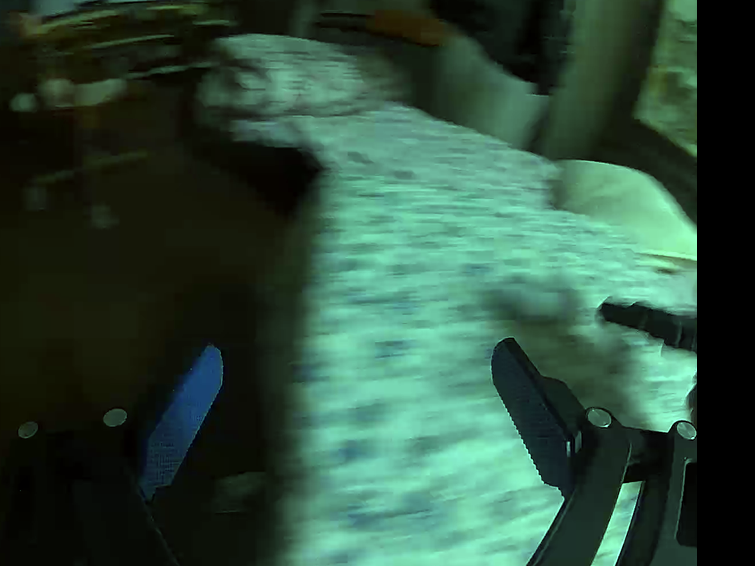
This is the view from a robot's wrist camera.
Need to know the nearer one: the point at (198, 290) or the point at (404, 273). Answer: The point at (404, 273).
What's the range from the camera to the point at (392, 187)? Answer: 39.9cm.
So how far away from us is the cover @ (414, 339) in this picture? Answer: 24.3cm.
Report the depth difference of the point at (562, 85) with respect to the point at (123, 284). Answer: 23.6cm.
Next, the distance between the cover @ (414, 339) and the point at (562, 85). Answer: 149.5cm.
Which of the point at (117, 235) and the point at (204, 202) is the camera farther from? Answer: The point at (204, 202).
